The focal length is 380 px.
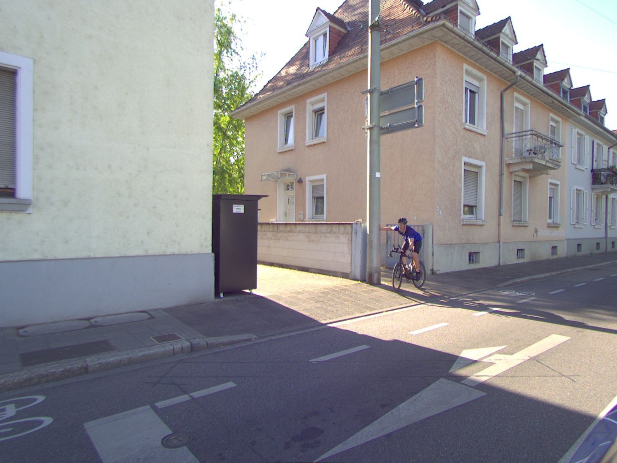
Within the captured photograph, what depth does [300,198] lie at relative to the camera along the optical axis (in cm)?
1726

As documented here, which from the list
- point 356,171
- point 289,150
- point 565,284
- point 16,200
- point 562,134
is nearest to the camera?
point 16,200

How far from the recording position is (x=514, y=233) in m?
16.0

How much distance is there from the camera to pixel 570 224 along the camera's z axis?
20.6 metres

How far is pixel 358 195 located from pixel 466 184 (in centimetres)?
383

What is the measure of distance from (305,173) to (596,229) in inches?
763

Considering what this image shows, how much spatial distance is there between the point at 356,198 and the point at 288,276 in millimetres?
5486

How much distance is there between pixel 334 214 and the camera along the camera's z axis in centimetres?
1563

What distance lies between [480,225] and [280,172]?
8.40 meters

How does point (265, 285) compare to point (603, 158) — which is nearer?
point (265, 285)

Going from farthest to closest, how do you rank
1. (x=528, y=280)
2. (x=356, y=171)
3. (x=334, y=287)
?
(x=356, y=171) → (x=528, y=280) → (x=334, y=287)

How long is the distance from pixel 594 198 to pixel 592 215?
4.11 feet

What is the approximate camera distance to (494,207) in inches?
580

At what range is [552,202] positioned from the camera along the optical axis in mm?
18816

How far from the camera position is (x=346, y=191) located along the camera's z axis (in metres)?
15.1

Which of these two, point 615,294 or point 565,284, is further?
point 565,284

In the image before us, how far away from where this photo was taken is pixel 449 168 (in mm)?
12592

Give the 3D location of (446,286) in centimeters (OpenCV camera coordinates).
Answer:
(355, 135, 989)

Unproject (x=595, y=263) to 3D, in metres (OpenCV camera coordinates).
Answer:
(12.34, 1.33, 16.45)

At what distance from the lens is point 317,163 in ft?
53.6

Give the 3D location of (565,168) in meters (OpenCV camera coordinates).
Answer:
(13.28, -3.15, 19.79)

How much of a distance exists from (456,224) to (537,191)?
7.27m

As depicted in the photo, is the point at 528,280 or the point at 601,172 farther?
the point at 601,172
